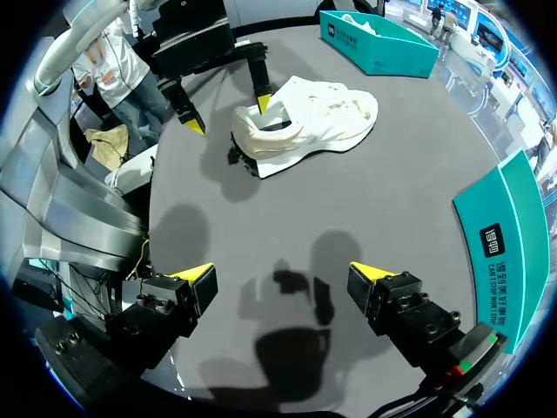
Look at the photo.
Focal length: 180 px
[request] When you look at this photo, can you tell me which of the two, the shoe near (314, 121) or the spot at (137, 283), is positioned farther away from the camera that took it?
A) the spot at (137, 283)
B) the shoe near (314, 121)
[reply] A
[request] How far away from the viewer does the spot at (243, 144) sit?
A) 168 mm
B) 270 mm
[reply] B
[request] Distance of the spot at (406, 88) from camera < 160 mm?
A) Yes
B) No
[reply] B
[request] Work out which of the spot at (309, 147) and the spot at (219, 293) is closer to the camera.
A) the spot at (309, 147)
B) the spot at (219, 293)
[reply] B
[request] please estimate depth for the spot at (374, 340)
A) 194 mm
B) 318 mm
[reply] A
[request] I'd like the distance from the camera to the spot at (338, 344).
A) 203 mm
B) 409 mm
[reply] A
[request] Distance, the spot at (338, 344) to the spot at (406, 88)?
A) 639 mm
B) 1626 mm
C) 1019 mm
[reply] A
